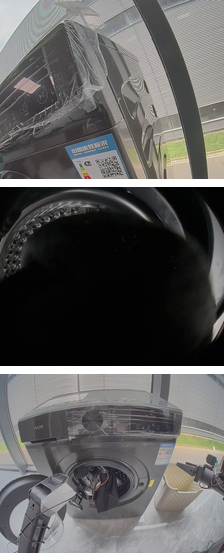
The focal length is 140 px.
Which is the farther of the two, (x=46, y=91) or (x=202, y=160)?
(x=202, y=160)

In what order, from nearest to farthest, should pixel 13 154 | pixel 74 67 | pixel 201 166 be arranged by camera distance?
pixel 74 67, pixel 13 154, pixel 201 166

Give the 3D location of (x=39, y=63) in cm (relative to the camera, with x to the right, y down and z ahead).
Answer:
(-7.6, -3.2, 14.7)

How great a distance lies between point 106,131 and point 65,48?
93 mm

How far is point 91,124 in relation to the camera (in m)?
0.152

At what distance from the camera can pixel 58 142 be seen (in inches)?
6.73

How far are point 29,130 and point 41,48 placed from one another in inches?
4.17

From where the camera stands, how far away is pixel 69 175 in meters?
0.174

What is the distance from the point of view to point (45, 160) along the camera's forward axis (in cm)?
18.3

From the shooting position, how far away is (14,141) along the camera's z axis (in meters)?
0.188

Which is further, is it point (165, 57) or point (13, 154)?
point (165, 57)

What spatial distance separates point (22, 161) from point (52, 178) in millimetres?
68

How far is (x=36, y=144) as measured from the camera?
0.600ft

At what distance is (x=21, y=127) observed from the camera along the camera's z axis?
0.166 meters

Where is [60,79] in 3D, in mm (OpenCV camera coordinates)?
(-49, -11, 135)

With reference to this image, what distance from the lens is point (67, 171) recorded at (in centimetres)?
17.3

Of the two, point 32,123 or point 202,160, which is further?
point 202,160

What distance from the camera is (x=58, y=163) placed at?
176mm

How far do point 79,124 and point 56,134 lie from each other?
4.0cm

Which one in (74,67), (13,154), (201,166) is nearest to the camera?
(74,67)

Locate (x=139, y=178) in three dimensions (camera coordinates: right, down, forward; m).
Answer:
(0.036, 0.107, 0.149)

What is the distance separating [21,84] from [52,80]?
5.9 centimetres

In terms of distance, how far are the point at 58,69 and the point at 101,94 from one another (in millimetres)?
49
